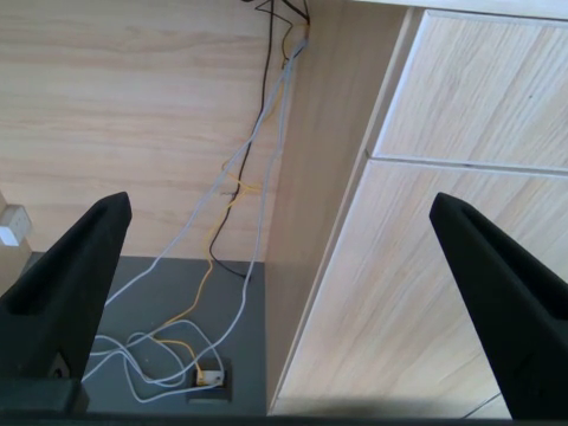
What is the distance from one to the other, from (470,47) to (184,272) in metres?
1.06

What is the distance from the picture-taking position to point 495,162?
1.203 feet

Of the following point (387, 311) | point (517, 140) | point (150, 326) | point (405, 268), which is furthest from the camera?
point (150, 326)

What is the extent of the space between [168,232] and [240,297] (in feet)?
0.95

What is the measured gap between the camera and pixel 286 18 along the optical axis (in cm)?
75.6

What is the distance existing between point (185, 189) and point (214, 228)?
0.553 feet

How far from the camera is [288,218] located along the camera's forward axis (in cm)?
79.1

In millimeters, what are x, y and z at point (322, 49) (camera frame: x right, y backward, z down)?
(57, -608, -246)

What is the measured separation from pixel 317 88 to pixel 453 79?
1.059 feet

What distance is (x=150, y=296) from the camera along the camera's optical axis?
45.26 inches

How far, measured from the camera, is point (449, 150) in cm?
35.5

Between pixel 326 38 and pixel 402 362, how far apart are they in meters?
0.53

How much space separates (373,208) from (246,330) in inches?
32.17

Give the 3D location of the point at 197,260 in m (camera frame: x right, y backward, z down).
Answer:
(-0.275, -1.239, 0.155)

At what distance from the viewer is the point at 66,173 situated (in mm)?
1000

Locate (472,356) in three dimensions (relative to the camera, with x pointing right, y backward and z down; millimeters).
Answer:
(302, -655, 232)

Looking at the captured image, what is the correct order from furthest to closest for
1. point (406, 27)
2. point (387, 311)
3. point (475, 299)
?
point (387, 311) > point (406, 27) > point (475, 299)

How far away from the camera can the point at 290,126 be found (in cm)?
86.7

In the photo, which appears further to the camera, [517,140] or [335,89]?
[335,89]

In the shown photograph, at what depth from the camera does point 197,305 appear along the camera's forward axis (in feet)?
3.76

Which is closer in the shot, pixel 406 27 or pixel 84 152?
pixel 406 27

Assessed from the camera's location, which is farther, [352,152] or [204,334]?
[204,334]

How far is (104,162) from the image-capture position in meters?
0.98
